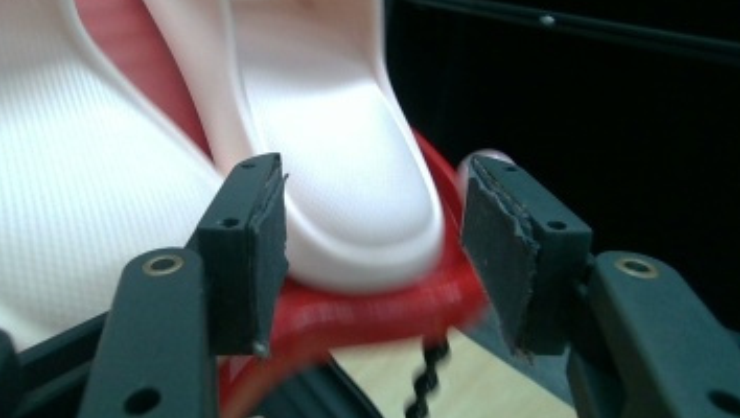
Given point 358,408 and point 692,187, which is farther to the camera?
point 692,187

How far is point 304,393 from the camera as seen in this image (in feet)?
1.15

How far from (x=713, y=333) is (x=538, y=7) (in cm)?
122.8

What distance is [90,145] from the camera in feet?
0.44

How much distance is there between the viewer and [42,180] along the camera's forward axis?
12.0 centimetres

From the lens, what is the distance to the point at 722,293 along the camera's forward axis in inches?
42.71

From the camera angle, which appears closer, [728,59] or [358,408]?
[358,408]

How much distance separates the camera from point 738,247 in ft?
3.42

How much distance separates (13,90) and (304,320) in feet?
0.39

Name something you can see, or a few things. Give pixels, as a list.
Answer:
- thin chain [425,391]

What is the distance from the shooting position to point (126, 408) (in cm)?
5.0

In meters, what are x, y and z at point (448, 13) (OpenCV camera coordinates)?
(0.213, -0.540, 1.255)

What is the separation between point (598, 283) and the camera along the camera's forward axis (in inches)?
2.99

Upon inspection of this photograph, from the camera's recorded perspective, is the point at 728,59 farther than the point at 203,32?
Yes

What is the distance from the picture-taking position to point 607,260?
7.9 cm

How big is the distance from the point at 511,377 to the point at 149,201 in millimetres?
560

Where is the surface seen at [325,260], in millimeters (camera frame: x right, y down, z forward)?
(-17, 19, 171)
